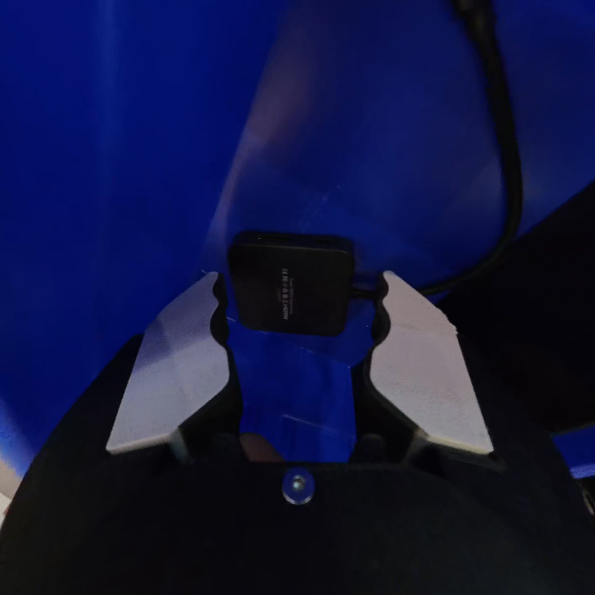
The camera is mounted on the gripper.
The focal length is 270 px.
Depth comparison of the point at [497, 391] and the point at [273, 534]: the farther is the point at [497, 391].
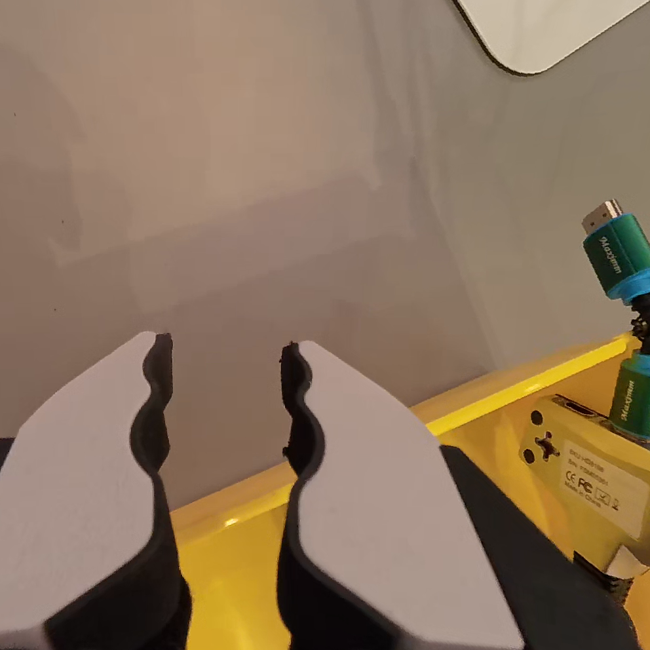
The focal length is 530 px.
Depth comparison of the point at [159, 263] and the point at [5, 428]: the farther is the point at [159, 263].
